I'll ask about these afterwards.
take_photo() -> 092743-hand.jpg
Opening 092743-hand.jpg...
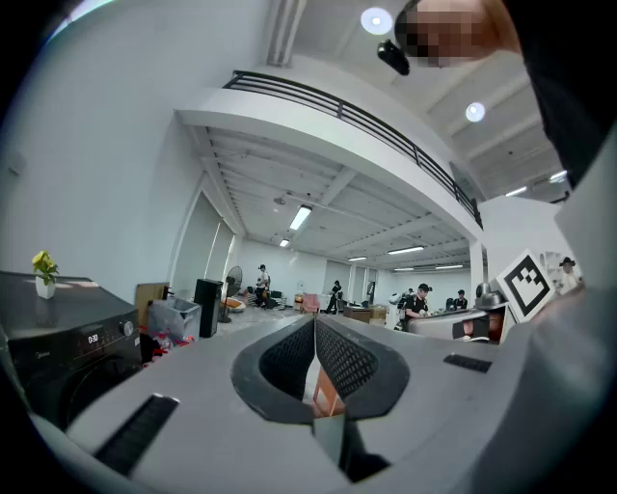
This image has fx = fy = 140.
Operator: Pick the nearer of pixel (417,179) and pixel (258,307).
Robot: Pixel (417,179) is in front.
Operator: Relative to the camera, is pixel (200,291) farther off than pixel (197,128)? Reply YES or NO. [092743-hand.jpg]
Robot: YES
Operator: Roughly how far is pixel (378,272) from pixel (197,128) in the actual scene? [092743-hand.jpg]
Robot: I get 6.84m.
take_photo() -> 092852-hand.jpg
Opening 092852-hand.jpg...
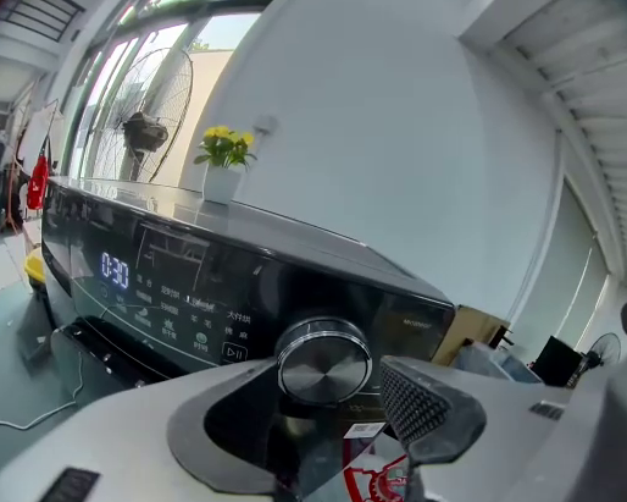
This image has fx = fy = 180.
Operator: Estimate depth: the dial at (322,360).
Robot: 0.10m, roughly.
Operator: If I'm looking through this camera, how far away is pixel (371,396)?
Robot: The camera is 0.13m from pixel (371,396).
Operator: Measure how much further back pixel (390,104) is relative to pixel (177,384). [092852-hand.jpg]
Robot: By about 0.69m.
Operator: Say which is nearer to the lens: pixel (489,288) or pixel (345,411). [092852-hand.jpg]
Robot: That's pixel (345,411).
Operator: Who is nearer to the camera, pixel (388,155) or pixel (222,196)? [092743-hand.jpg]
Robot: Pretty sure it's pixel (388,155).
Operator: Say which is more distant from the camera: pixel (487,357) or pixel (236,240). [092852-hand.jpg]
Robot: Pixel (487,357) is deeper.
